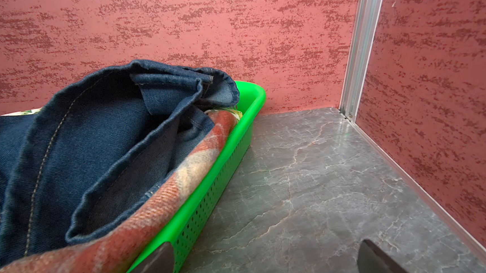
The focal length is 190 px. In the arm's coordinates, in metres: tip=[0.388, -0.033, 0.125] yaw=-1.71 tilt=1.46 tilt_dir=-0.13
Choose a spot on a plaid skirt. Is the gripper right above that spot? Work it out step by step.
Plaid skirt: pixel (70, 272)
Where the gripper would land: below the picture
Error right in the picture ≈ -0.088 m
Error up in the picture ≈ -0.008 m, after correcting for the viewing angle (in raw pixels, the point is above the landing spot)
Picture right, in the arm's axes = (cos(yaw), sin(yaw)) = (cos(-1.71), sin(-1.71)) = (-0.139, -0.990)
Picture up, in the arm's axes = (-sin(yaw), cos(yaw)) = (0.990, -0.139)
Move = error right × picture right + error up × picture up = -0.088 × (-0.139, -0.990) + (-0.008) × (0.990, -0.139) = (0.004, 0.088) m
Target = tip + move = (0.388, -0.033) + (0.004, 0.088) = (0.392, 0.055) m
Distance to move = √(0.004² + 0.088²) = 0.088 m
Lined up (within 0.02 m)? 0.088 ≥ 0.02, so no
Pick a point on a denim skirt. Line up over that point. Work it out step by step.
Denim skirt: pixel (84, 143)
Where the gripper would land: below the picture
Error right in the picture ≈ -0.142 m
Error up in the picture ≈ 0.080 m
Picture right, in the arm's axes = (cos(yaw), sin(yaw)) = (cos(-1.71), sin(-1.71)) = (-0.139, -0.990)
Picture up, in the arm's axes = (-sin(yaw), cos(yaw)) = (0.990, -0.139)
Move = error right × picture right + error up × picture up = -0.142 × (-0.139, -0.990) + 0.080 × (0.990, -0.139) = (0.099, 0.129) m
Target = tip + move = (0.388, -0.033) + (0.099, 0.129) = (0.487, 0.096) m
Distance to move = √(0.099² + 0.129²) = 0.163 m
Lined up before moving (within 0.02 m)? 0.163 ≥ 0.02, so no
